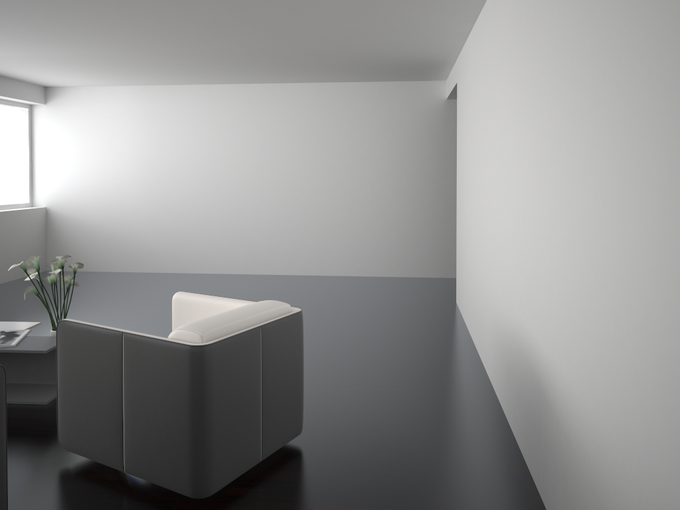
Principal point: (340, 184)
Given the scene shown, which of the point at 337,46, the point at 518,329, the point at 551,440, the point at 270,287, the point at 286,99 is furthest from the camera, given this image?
the point at 286,99

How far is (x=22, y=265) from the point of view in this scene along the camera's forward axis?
3705mm

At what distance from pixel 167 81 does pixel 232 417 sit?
227 inches

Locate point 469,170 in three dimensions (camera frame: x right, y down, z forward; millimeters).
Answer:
(1090, -117, 4935)

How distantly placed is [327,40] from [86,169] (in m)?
4.43

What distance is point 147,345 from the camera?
242 cm

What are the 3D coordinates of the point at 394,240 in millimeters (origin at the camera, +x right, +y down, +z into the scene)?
(702, 716, 7492)

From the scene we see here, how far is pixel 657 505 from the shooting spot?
132 centimetres

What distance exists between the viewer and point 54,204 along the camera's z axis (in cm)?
795

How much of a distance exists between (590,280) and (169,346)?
1.60 metres

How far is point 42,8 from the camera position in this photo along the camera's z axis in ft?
13.5

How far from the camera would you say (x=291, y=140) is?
24.9ft

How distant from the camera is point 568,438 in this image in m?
2.02

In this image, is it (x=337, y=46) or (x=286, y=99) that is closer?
(x=337, y=46)

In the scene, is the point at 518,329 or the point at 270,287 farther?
the point at 270,287

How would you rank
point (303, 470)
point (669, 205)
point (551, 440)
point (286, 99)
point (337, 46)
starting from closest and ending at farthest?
point (669, 205), point (551, 440), point (303, 470), point (337, 46), point (286, 99)

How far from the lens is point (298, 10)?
4.20 metres

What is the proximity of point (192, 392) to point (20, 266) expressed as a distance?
6.67 feet

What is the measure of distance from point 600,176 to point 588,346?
1.76 ft

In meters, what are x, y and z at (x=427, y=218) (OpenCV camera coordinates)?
(1.12, 0.43, 7.44)

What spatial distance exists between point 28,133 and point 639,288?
8.21 metres

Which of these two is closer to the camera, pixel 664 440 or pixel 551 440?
pixel 664 440

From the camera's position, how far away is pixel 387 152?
24.5 ft
